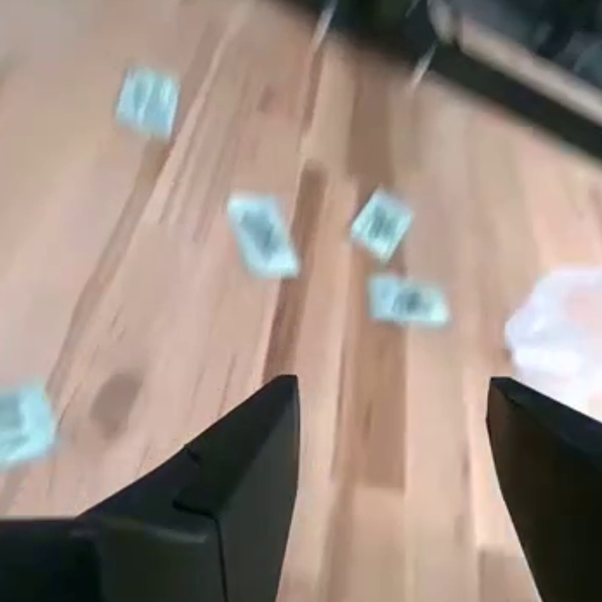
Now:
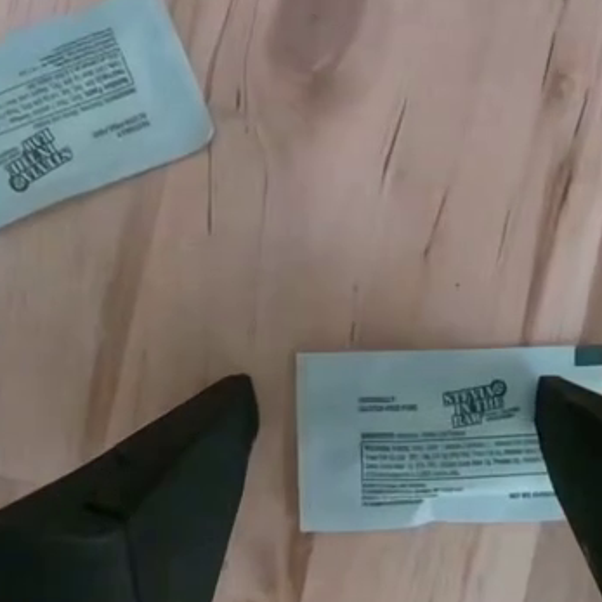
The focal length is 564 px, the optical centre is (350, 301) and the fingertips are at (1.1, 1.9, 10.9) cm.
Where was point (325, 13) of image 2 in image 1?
[118, 399]
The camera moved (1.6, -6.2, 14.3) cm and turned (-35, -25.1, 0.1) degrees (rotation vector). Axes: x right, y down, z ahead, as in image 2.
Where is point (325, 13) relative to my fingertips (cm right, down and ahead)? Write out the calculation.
In image 1: (118, 399)
Lens distortion: small
With the camera's turn undone = (118, 399) rotated by (35, 25.1, -0.1) degrees = (376, 37)
Parallax in x = 376 - 325 = 51 px
Pixels from centre = 376 - 350 = 26 px
Depth = (focal length · move right - pixels from centre · move ahead) / parallax = (564 · 1.6 - 26 · 14.3) / 51 = (902.4 - 371.8) / 51 = 530.6 / 51 = 10.4 cm
Right of the camera = (x - centre x) · depth / focal length = (325 - 350) · 10.4 / 564 = -0.5 cm
Down from the camera = (y - centre y) · depth / focal length = (13 - 301) · 10.4 / 564 = -5.3 cm
Offset = (right, down, depth) - fingertips = (-0.5, -5.3, 10.4) - (1.1, 1.9, 10.9) = (-1.6, -7.2, -0.5) cm
Is that point where the fingertips would close? no
